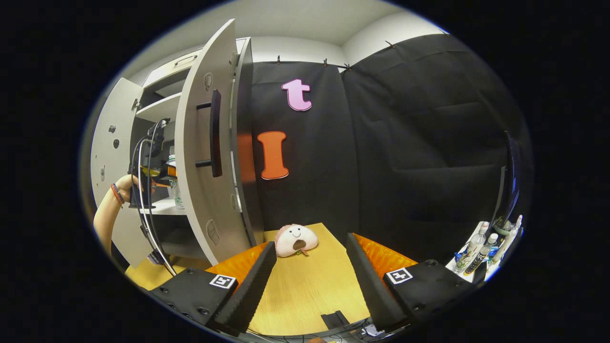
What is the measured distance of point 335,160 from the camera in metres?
0.959

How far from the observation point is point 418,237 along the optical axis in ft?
2.020

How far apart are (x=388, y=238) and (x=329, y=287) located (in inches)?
23.36

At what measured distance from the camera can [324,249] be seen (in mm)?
651

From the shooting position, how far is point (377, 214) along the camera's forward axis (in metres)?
0.875

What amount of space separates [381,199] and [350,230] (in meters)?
0.349

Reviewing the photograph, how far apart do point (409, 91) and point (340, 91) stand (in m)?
0.513

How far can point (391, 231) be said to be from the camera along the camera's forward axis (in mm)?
775

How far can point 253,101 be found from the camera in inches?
31.89

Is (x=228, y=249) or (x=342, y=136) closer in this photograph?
(x=228, y=249)

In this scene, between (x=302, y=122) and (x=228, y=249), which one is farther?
(x=302, y=122)

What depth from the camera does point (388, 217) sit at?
31.71 inches

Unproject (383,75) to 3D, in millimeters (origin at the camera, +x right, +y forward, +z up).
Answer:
(515, 702, 753)

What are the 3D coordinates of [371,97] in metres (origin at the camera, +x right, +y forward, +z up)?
(0.446, 0.833, 0.594)

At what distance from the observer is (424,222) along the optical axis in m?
0.599

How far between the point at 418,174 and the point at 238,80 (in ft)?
3.004

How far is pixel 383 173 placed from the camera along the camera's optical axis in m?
0.834

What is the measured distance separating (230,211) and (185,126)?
0.248 metres

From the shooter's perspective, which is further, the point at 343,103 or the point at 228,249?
the point at 343,103

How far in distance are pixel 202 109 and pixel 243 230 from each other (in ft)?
1.240

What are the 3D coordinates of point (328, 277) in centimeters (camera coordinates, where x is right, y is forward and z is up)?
(8.5, 44.9, -44.2)
